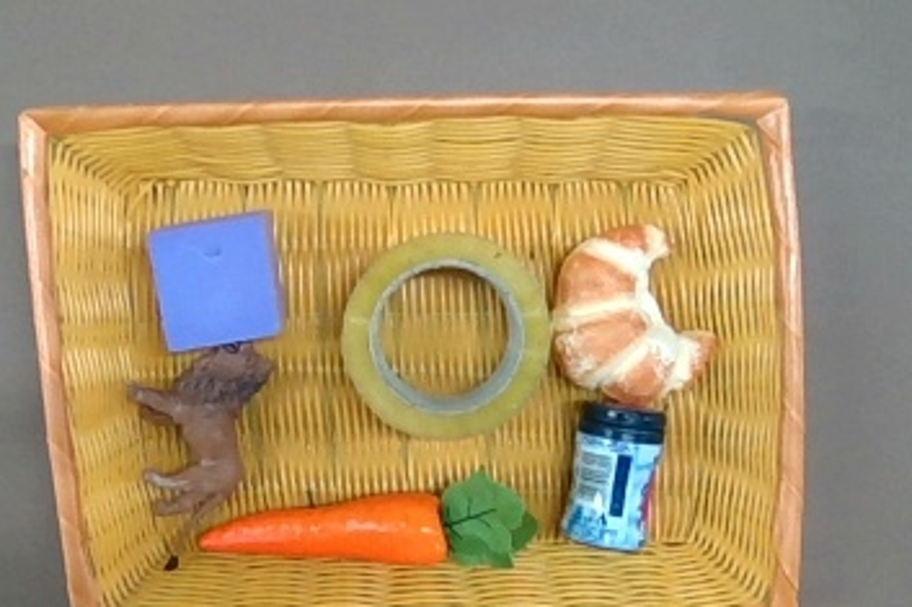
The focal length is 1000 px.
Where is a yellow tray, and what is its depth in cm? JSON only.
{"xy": [525, 171], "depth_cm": 55.8}
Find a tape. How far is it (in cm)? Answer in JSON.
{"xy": [417, 411], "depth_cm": 55.4}
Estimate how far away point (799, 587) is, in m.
0.600
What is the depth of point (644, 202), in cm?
56.9
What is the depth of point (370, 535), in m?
0.565
